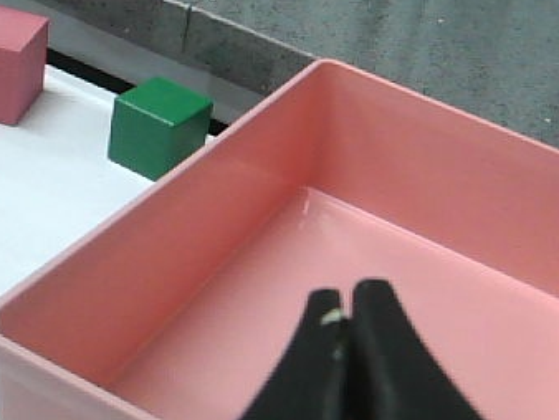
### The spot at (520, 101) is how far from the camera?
The camera is 580 millimetres from the spot at (520, 101).

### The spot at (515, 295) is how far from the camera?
The camera is 543 millimetres from the spot at (515, 295).

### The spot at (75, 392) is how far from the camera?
The camera is 290 millimetres from the spot at (75, 392).

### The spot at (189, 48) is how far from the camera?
The camera is 600 millimetres from the spot at (189, 48).

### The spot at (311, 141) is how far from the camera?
The camera is 565 millimetres from the spot at (311, 141).

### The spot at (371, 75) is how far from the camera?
The camera is 534 millimetres from the spot at (371, 75).

